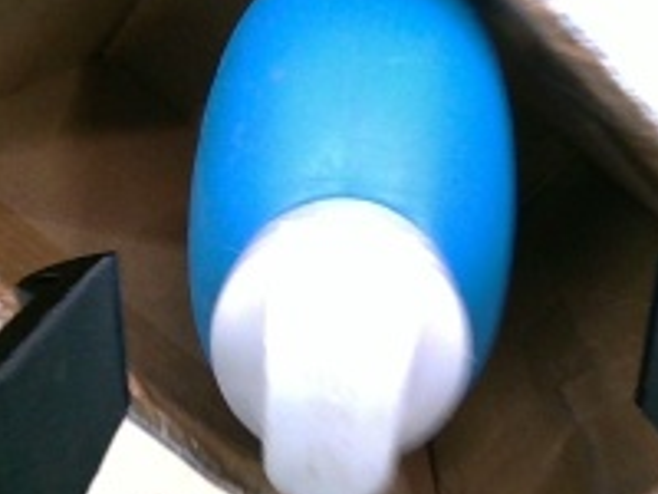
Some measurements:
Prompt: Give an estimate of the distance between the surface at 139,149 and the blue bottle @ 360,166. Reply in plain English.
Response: Straight-line distance, the surface at 139,149 to the blue bottle @ 360,166: 4.9 inches.

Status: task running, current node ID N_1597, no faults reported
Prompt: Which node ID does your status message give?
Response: N_1597

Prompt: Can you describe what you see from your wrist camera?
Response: I'm looking down at a blue bottle with a white pump top, inside what looks like a brown cardboard box. Dark gripper fingers show at the left and right edges, and there are bright white areas outside the box at the corners.

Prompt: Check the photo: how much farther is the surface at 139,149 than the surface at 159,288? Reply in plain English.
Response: With the surface at 159,288 set to zero depth, the surface at 139,149 sits at 2.1 inches.

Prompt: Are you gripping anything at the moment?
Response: No, my fingers are open and there's nothing between them that they are touching.

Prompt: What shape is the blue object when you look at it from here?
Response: A rounded oval

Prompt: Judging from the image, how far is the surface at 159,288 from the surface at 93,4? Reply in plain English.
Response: The distance of the surface at 159,288 from the surface at 93,4 is about 3.6 inches.

